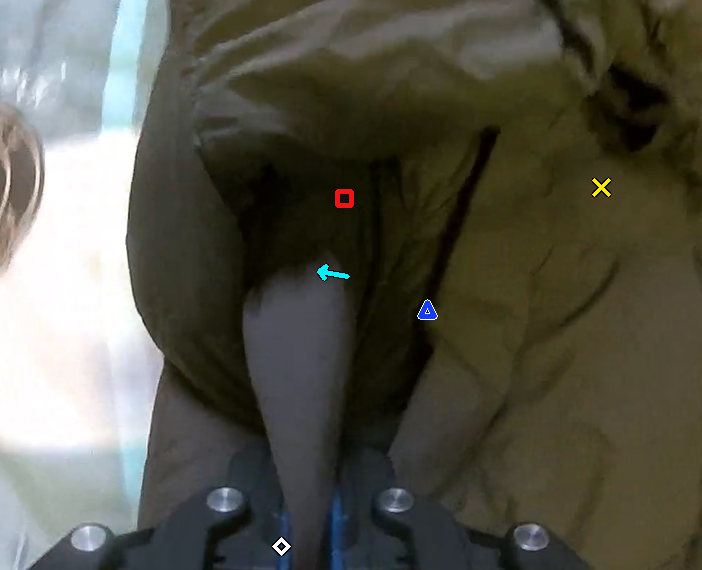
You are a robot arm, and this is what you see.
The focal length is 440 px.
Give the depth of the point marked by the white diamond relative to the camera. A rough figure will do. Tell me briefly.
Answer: The point marked by the white diamond sits about 7 cm away.
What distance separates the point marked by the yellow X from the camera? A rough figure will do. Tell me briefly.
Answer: 15 cm.
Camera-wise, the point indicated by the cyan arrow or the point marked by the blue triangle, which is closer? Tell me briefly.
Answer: The point indicated by the cyan arrow sits closer.
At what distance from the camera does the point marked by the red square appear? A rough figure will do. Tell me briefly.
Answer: 11 cm or so.
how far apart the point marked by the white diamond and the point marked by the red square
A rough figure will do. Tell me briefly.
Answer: It's about 8 cm.
